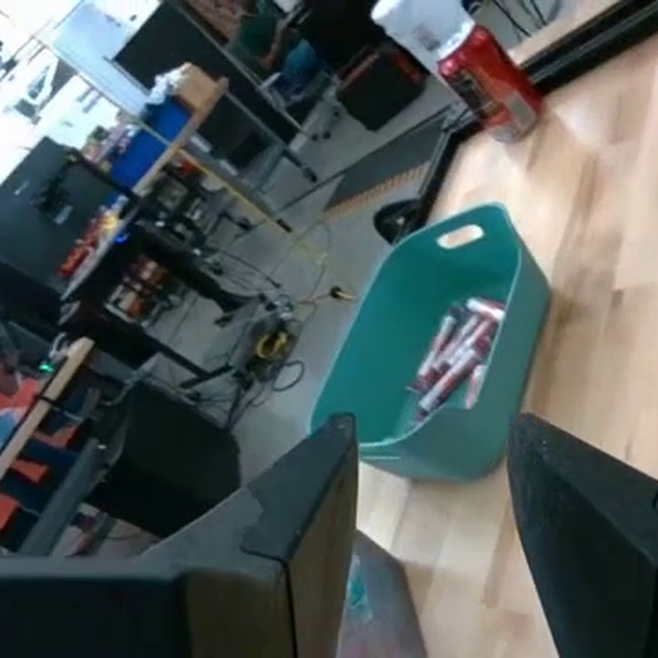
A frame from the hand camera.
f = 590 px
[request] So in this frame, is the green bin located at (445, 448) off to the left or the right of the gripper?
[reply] Right
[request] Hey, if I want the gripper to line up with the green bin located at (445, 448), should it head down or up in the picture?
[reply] Down
